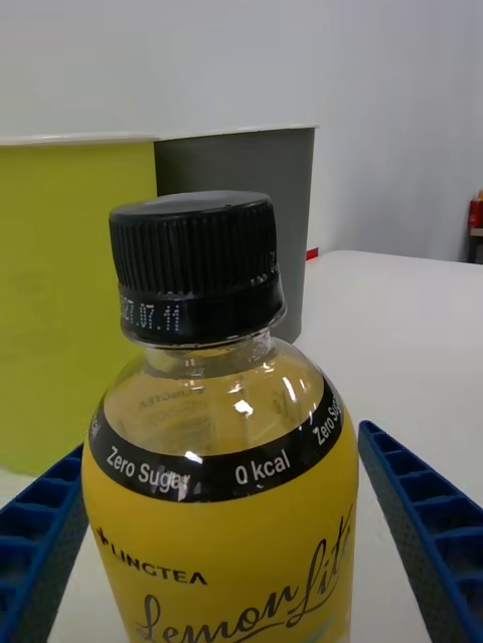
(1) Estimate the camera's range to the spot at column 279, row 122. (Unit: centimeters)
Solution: 60.3
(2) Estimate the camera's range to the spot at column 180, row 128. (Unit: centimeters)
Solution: 48.1
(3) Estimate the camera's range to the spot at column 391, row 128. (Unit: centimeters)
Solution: 84.8
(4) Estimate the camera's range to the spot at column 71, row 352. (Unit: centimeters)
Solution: 26.2
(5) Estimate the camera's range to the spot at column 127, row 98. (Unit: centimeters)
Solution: 42.7
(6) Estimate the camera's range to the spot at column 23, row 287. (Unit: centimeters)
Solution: 23.5
